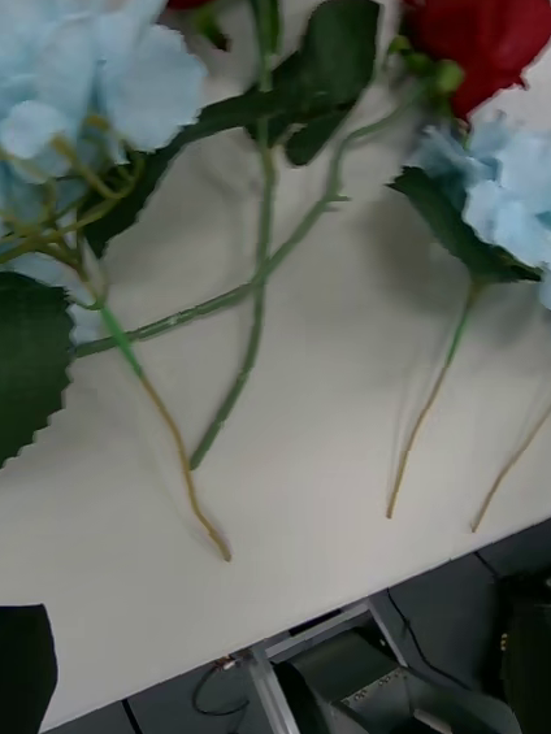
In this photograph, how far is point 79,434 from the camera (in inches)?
10.31

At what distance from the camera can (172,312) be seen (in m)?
0.267

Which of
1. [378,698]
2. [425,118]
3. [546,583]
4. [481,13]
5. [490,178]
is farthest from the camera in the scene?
[546,583]

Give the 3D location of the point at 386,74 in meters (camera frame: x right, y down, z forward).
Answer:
(0.063, -0.166, 0.286)

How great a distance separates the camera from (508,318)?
405 millimetres

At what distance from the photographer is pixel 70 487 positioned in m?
0.268

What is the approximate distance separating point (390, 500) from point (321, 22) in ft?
1.055

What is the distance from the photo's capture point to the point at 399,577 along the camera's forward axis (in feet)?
1.437

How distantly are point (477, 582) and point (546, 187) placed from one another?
2044mm

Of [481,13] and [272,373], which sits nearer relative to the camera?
[481,13]

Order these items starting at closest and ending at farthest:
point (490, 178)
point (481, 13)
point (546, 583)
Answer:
point (481, 13), point (490, 178), point (546, 583)

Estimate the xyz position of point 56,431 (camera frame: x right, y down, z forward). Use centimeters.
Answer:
(-10.9, 3.3, 25.5)

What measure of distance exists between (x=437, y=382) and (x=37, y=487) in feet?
0.915

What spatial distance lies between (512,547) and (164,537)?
2.102 m

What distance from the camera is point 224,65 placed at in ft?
0.794

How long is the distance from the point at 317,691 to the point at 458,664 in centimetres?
185.7

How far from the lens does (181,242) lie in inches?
10.15

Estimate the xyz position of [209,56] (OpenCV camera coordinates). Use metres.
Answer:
(-0.031, -0.146, 0.238)

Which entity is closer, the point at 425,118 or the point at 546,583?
the point at 425,118

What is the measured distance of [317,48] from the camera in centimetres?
24.7

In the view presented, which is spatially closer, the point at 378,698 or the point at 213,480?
the point at 213,480

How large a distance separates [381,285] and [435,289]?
50 millimetres

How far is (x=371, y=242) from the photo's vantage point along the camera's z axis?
0.316m
